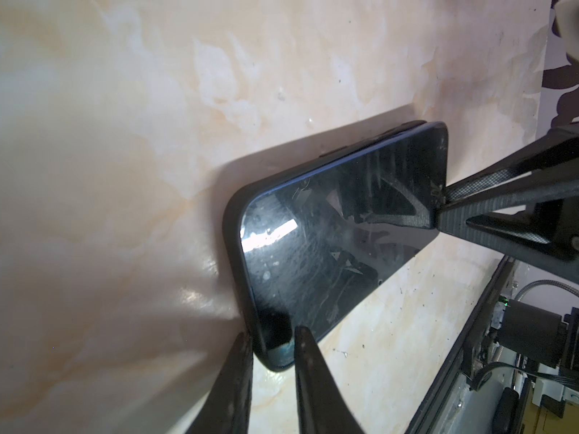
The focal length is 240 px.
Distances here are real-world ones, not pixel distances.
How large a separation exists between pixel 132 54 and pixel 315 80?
68mm

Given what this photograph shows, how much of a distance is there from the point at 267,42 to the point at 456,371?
1.268ft

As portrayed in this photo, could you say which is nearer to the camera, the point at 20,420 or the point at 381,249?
the point at 20,420

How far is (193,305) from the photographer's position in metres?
0.082

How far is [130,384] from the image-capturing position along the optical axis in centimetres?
7.2

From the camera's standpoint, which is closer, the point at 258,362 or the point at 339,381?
the point at 258,362

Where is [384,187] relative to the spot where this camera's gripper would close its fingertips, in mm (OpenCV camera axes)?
(54, -61, 27)

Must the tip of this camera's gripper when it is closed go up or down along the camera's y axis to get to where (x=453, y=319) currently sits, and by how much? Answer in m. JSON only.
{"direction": "down", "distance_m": 0.058}

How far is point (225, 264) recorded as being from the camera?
0.287 ft

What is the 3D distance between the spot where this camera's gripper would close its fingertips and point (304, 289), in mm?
24

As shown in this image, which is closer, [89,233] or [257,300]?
[89,233]

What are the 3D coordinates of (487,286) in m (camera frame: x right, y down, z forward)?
(0.279, 0.092, 0.371)

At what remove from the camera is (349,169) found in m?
0.104

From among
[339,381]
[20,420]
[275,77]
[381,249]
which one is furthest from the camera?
[339,381]

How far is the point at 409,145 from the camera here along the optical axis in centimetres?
13.1

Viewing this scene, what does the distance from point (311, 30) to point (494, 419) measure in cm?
76.9

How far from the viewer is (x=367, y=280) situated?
0.419 feet

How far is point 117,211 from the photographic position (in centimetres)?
6.3

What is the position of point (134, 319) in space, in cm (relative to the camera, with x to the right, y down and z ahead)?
(-4.6, 2.8, 7.0)

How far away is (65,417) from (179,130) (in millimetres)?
80

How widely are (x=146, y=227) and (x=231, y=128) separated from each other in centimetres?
4.0

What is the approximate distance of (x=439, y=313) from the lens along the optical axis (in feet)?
0.830

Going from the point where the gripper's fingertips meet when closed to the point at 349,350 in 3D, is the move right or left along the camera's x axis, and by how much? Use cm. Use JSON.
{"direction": "right", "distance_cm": 4.3}

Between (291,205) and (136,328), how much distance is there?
0.061 metres

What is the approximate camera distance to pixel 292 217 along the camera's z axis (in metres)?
0.089

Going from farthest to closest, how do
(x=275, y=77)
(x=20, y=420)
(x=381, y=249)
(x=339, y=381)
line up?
(x=339, y=381), (x=381, y=249), (x=275, y=77), (x=20, y=420)

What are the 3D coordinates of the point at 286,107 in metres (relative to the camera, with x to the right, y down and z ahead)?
(-0.002, -0.040, 0.094)
